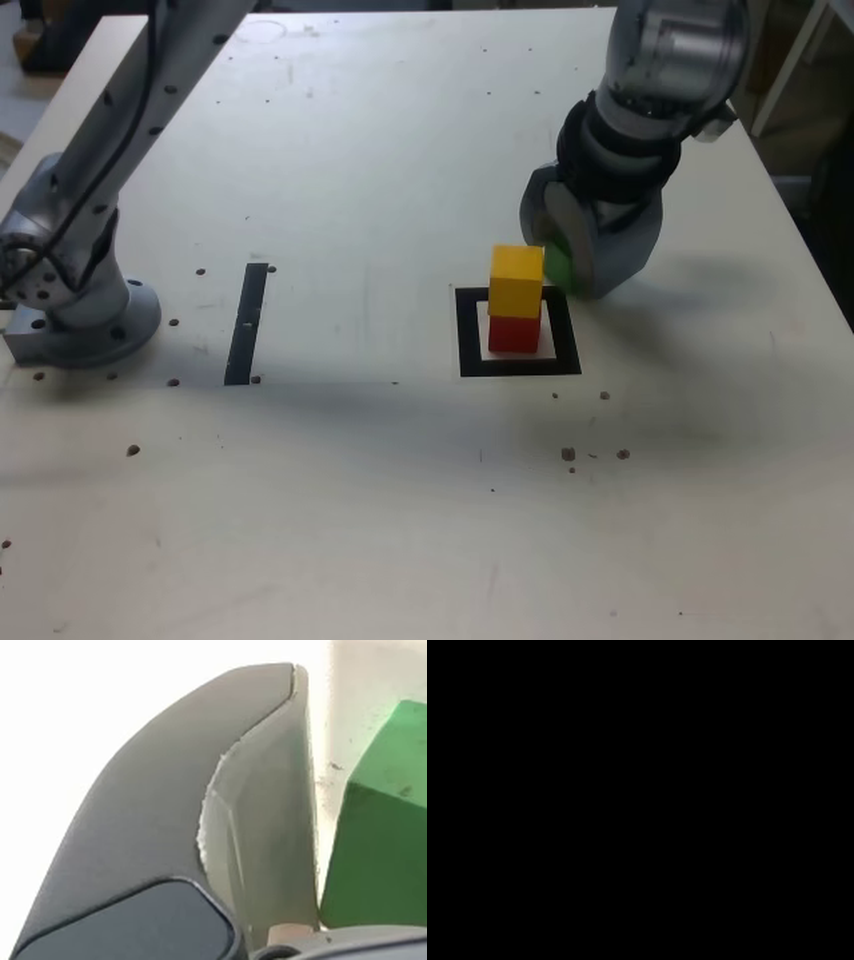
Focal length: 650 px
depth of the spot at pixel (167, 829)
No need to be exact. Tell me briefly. About 8 centimeters.
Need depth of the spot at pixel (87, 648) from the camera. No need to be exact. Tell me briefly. It's 19 centimeters away.
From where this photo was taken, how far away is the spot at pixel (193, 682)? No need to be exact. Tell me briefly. Depth: 18 centimeters.
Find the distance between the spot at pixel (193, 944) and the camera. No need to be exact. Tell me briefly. Around 7 centimeters.
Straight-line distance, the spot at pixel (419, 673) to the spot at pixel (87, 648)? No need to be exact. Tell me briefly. I get 10 centimeters.
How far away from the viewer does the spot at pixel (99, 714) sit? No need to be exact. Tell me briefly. 20 centimeters or so.
